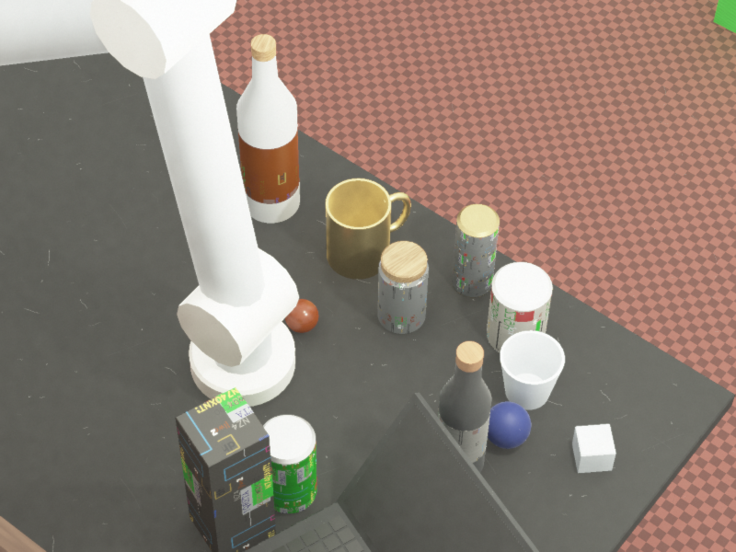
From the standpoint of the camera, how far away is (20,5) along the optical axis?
72.98 inches

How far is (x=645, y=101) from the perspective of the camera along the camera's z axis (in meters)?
3.74

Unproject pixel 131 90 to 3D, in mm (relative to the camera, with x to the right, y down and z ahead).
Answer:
(-335, -262, 2482)

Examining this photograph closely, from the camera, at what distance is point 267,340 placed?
213.1cm

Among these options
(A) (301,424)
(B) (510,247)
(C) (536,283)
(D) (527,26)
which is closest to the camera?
(A) (301,424)

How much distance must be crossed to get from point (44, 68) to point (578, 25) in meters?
1.67

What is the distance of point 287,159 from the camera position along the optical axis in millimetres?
2251

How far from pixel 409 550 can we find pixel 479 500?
0.12m

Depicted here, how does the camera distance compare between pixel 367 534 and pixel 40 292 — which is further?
pixel 40 292

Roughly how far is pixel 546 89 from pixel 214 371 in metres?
1.78

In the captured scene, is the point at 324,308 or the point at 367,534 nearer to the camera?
the point at 367,534

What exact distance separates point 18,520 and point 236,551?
0.865 feet

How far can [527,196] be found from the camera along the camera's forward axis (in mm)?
3579

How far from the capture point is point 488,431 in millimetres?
2107

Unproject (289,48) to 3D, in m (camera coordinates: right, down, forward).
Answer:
(-0.171, -0.496, 3.823)

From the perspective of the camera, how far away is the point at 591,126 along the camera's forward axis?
3695 millimetres

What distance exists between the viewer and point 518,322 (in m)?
2.15
